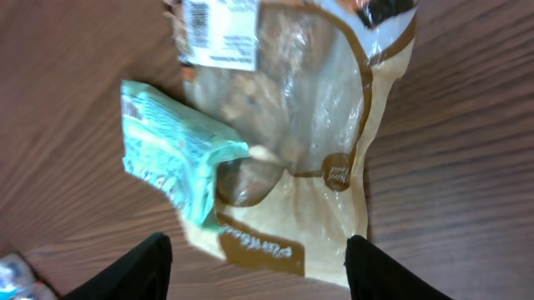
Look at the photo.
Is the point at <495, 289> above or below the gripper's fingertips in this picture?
below
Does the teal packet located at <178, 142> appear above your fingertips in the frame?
yes
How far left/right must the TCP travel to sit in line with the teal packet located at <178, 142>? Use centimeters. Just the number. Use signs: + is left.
+5.7
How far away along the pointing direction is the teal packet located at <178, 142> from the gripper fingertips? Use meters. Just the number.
0.093
